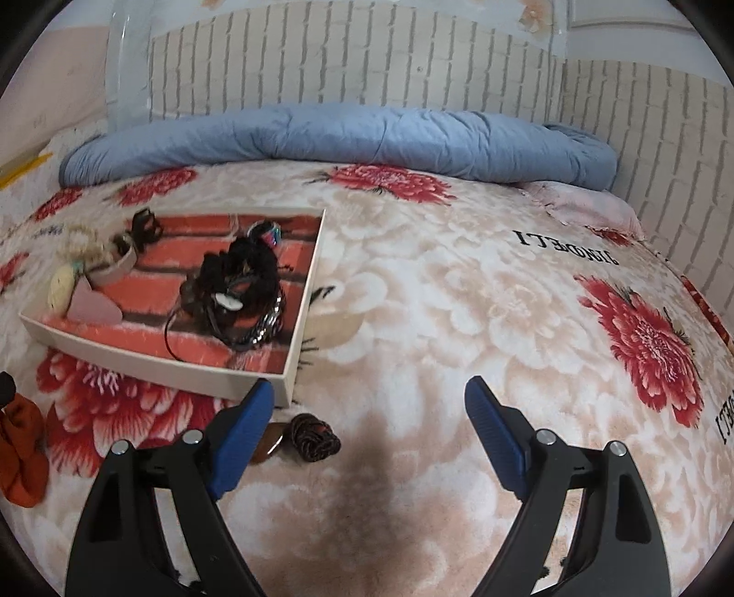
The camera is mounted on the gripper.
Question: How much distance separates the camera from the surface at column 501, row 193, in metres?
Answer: I'd say 0.616 m.

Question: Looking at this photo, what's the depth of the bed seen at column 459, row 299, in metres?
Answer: Depth: 0.250 m.

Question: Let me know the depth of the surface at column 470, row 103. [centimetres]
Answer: Maybe 87.2 cm.

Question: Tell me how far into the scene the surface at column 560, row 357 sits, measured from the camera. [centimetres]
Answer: 20.3 cm.

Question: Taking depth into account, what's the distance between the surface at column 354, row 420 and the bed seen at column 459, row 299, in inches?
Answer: That's roughly 5.8 in.

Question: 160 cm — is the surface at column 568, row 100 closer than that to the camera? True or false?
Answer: True.

